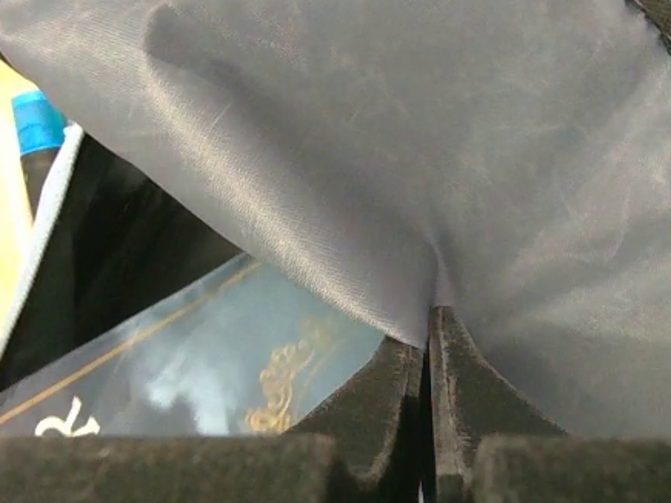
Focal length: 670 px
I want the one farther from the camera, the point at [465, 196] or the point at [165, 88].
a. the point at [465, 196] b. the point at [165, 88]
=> a
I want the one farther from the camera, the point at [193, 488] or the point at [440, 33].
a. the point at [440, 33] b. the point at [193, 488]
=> a
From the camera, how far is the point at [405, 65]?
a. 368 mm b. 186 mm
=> b
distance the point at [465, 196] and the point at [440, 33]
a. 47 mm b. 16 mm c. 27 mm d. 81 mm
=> a
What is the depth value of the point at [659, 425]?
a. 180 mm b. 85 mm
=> a
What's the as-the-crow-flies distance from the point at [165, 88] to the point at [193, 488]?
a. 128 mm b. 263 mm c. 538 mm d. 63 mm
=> a
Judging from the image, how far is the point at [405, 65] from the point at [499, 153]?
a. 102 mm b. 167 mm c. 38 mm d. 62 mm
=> c
